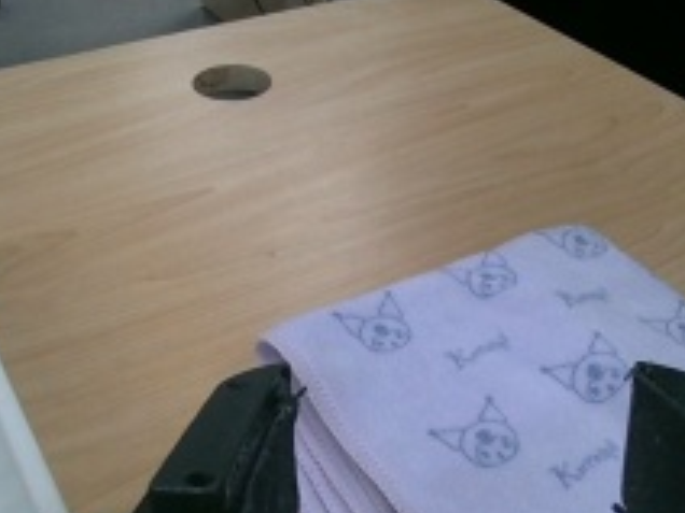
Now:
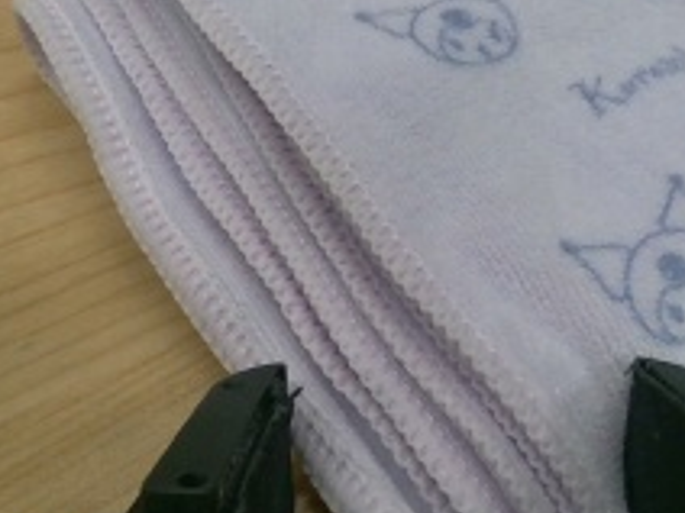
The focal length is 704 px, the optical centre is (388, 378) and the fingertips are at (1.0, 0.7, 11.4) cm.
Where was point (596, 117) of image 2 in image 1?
[564, 489]
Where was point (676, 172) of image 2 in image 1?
out of view
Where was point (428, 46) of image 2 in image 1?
[470, 456]
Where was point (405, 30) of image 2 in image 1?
[457, 444]
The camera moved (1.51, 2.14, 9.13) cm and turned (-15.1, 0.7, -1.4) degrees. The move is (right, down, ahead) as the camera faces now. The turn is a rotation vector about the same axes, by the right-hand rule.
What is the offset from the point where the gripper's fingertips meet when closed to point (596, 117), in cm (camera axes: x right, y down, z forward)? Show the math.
Match in image 1: (564, 489)
Lens distortion: small
With the camera's turn undone = (564, 489) rotated by (15.1, -0.7, 1.4) degrees = (553, 306)
Shift in y = 306 − 117 = 189 px
Pixels from centre = 306 − 378 = -72 px
Depth = (focal length × move down − pixels from centre × move ahead) ÷ shift = (704 × 2.14 − (-72) × 9.13) ÷ 189 = (1506.56 − (-657.36)) ÷ 189 = 2163.92 ÷ 189 = 11.4 cm
Right of the camera = (x − centre x) × depth ÷ focal length = (596 − 388) × 11.4 ÷ 704 = 3.4 cm
Down from the camera = (y − centre y) × depth ÷ focal length = (117 − 378) × 11.4 ÷ 704 = -4.2 cm
From the fingertips = (right, down, depth) − fingertips = (3.4, -4.2, 11.4) − (1.0, 0.7, 11.4) = (2.4, -4.9, 0.0) cm
Between the fingers? no
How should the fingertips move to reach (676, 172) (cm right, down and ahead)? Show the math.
Match in image 1: out of view, so can't triangulate
Depth by eye ≈ 10.3 cm
Right of the camera = (x − centre x) × depth ÷ focal length = (676 − 388) × 10.3 ÷ 704 = 4.2 cm
Down from the camera = (y − centre y) × depth ÷ focal length = (172 − 378) × 10.3 ÷ 704 = -3.0 cm
From the fingertips = (right, down, depth) − fingertips = (4.2, -3.0, 10.3) − (1.0, 0.7, 11.4) = (3.2, -3.7, -1.1) cm
Between the fingers? no
